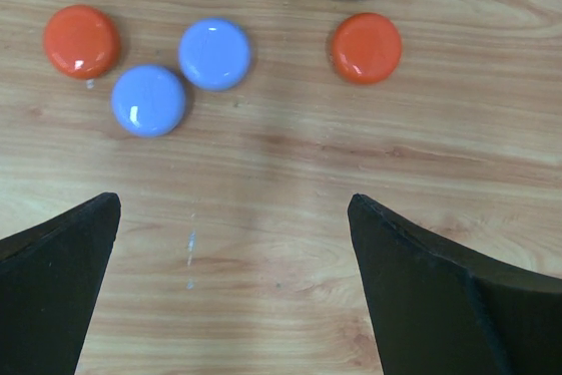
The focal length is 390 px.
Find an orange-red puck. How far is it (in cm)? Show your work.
Pixel: (367, 41)
Opposite edges: (331, 48), (401, 48)
Size in pixels = 401 - 331 = 70 px
True size ≈ 4.8 cm
Distance from the camera = focal length × true size / size in pixels = 390 × 4.8 / 70 = 26.7 cm
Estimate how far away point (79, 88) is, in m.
0.276
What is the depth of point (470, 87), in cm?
28.9
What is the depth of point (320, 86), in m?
0.284
